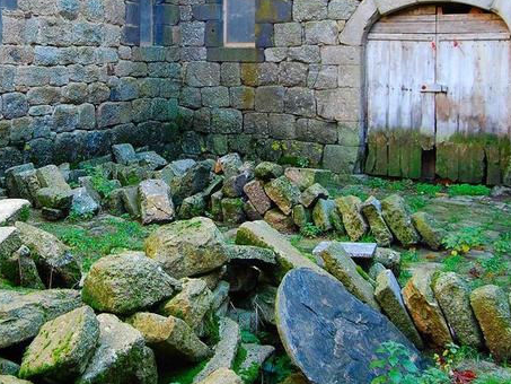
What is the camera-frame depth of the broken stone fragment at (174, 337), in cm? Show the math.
Edges: (127, 321), (210, 349)
Physical span parallel to the image plane ≈ 38.9 cm
Span in the image = √((210 − 127)² + (349 − 321)²) = 88 px
Focal length ≈ 710 px
Distance = focal length × physical span ÷ span in the image = 710 × 38.9 ÷ 88 = 313.9 cm
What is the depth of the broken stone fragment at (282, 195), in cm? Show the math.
Edges: (264, 184), (291, 211)
Physical span parallel to the image plane ≈ 32.5 cm
Span in the image = √((291 − 264)² + (211 − 184)²) = 38 px
Distance = focal length × physical span ÷ span in the image = 710 × 32.5 ÷ 38 = 607.2 cm
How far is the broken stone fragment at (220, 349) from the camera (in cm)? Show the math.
Edges: (227, 316), (197, 383)
Physical span parallel to the image plane ≈ 35.1 cm
Span in the image = √((227 − 197)² + (383 − 316)²) = 73 px
Distance = focal length × physical span ÷ span in the image = 710 × 35.1 ÷ 73 = 341.4 cm
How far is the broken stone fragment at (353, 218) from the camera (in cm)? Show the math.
Edges: (346, 195), (357, 241)
Physical span parallel to the image plane ≈ 36.9 cm
Span in the image = √((357 − 346)² + (241 − 195)²) = 47 px
Distance = focal length × physical span ÷ span in the image = 710 × 36.9 ÷ 47 = 557.4 cm
